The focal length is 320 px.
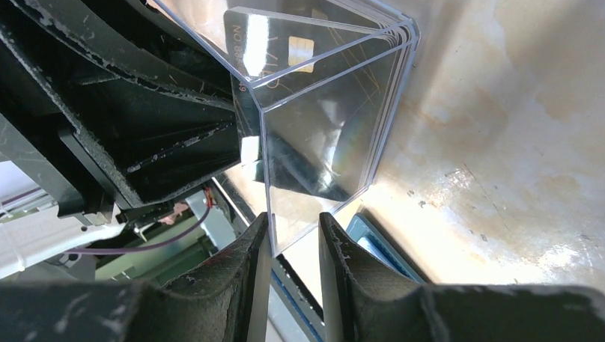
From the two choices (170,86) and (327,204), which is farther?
(327,204)

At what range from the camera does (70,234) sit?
39.9 cm

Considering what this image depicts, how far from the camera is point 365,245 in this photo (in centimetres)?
18.3

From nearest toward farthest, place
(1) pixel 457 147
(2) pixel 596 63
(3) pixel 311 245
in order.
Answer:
1. (2) pixel 596 63
2. (1) pixel 457 147
3. (3) pixel 311 245

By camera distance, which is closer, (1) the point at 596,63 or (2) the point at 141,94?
(1) the point at 596,63

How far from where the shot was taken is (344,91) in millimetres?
108

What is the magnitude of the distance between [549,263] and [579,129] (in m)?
0.049

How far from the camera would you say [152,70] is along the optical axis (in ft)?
0.373

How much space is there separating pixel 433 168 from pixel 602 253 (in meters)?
0.056

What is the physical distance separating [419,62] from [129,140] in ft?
0.378

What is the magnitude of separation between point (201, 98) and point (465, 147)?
9.8 centimetres

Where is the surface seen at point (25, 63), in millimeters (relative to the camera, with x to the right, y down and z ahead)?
(-78, -30, 90)

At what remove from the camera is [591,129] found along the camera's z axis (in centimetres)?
7.8

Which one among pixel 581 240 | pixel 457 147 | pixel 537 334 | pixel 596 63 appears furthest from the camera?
pixel 457 147

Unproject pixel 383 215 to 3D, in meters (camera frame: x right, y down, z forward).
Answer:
(0.043, 0.024, 0.173)

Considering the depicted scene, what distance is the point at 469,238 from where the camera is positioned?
0.424 ft

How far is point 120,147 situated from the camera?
5.10 inches

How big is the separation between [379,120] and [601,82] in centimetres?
6.7

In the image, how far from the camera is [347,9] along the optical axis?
112 mm

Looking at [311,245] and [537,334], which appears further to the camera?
[311,245]

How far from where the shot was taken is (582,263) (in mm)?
96

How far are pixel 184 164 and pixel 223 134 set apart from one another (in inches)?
0.96

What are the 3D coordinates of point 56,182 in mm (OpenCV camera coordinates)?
(-93, 4, 121)
